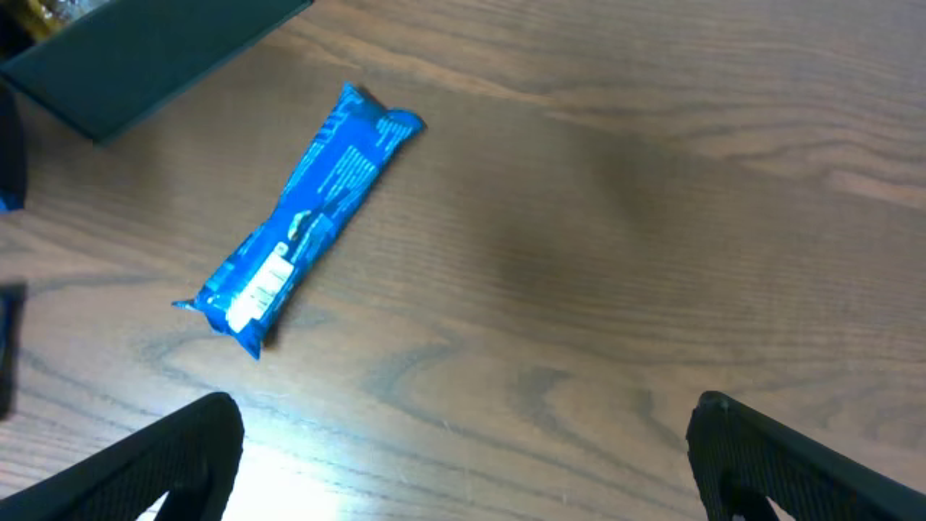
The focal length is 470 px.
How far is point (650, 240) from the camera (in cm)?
33.4
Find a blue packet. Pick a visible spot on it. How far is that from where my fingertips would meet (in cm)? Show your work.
Where the fingertips would meet: at (457, 430), depth ≈ 9.5 cm
Blue packet: at (242, 295), depth ≈ 26.6 cm
Forward = object depth − fingertip depth = 26.6 − 9.5 = 17.1 cm
Right of the fingertips ≈ -12.3 cm
Down from the fingertips ≈ -1.3 cm
Total distance = √(forward² + right² + down²) = √(17.1² + (-12.3)² + (-1.3)²) = 21.1 cm
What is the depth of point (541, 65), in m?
0.36
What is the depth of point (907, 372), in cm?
32.9
